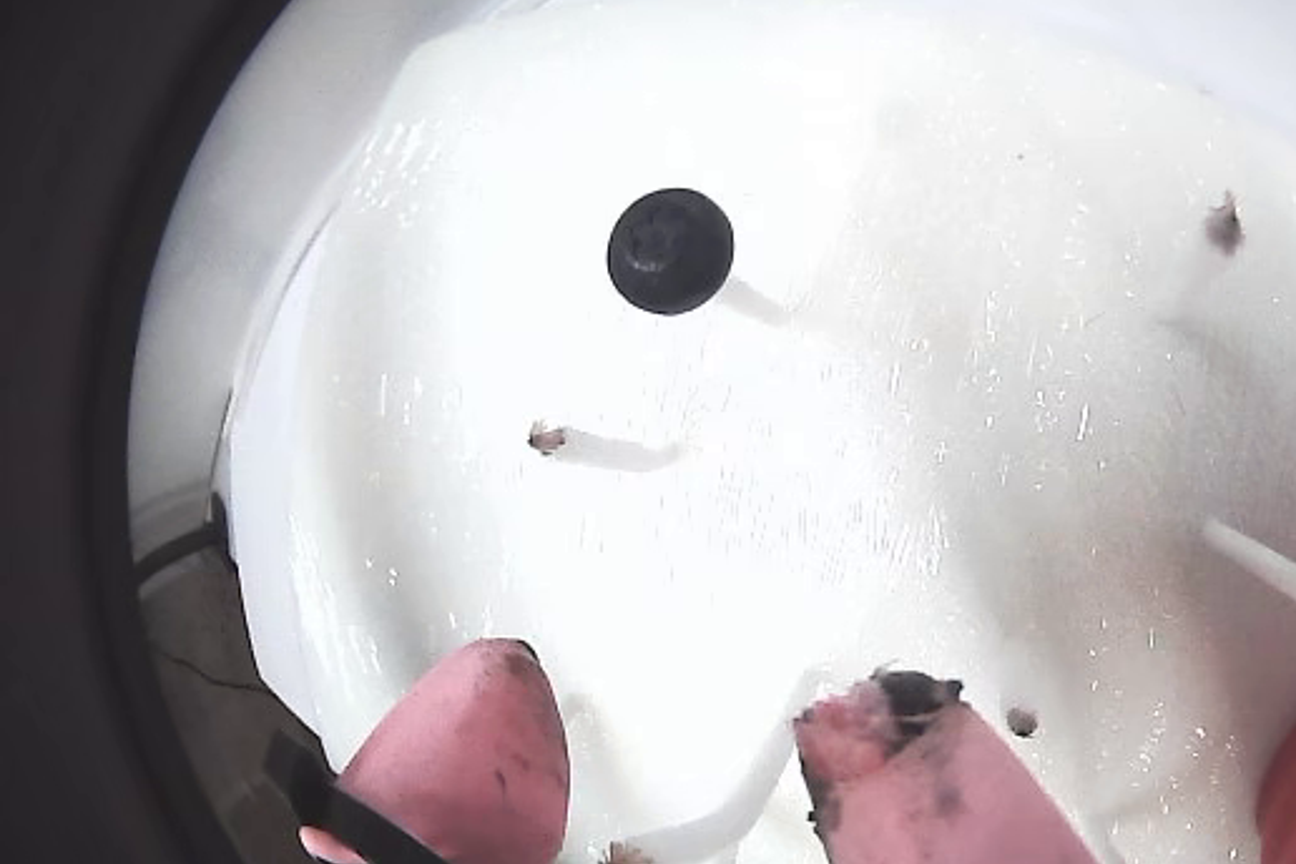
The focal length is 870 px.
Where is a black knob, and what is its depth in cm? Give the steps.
Position in the image: (671, 237)
Endpoints: (670, 189), (670, 315)
Span in pixels = 315 − 189 = 126 px
True span ≈ 2.2 cm
Distance = focal length × true span ÷ span in pixels = 870 × 2.2 ÷ 126 = 15.2 cm
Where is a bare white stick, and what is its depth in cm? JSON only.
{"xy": [1264, 563], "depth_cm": 15.1}
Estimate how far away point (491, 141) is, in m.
0.157
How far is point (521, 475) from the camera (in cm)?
15.7
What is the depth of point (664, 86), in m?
0.157
